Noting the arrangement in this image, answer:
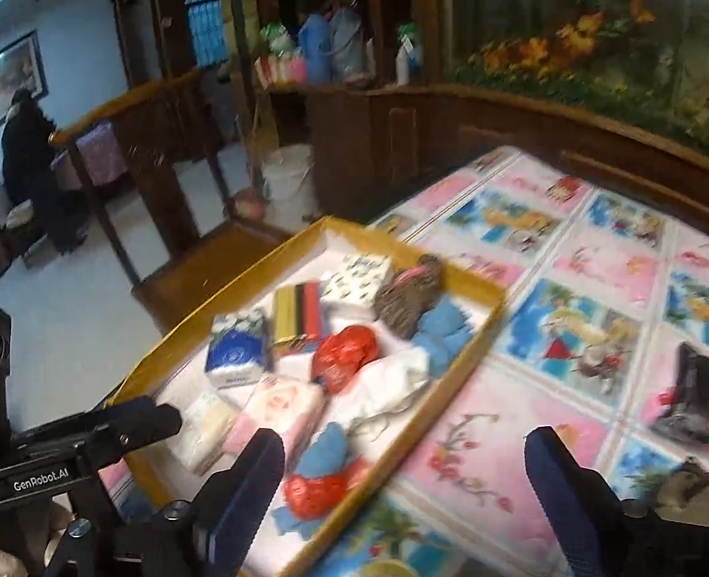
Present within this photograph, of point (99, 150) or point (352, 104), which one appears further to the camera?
point (99, 150)

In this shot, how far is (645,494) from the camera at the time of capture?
20.1 cm

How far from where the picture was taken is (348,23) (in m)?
1.356

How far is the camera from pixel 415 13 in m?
1.210

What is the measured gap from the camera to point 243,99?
203.2 cm

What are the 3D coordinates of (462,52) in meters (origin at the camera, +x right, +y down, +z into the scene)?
(0.375, -0.926, 1.237)

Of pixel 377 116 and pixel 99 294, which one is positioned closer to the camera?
pixel 377 116

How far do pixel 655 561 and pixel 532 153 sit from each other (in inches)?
55.08

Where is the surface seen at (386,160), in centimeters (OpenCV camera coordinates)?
(12.5, -55.3, 158.7)

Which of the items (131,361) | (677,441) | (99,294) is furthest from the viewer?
(99,294)

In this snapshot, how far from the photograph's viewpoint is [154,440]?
7.32 inches

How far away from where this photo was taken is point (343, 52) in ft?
4.680

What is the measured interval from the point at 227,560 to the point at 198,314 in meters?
0.332

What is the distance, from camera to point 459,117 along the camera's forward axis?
4.370 feet

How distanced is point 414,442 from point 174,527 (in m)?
0.240

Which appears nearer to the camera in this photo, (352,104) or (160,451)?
(160,451)

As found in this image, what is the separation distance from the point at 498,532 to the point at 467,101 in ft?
4.598

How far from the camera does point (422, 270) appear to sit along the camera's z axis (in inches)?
14.21

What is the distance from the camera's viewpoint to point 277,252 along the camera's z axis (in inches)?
16.57

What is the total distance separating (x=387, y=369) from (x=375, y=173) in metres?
1.438

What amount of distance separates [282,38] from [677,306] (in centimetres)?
200.4

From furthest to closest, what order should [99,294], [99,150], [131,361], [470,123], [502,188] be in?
[99,150]
[99,294]
[131,361]
[470,123]
[502,188]

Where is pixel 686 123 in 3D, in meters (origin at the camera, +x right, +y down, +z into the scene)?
(0.998, -0.571, 0.775)
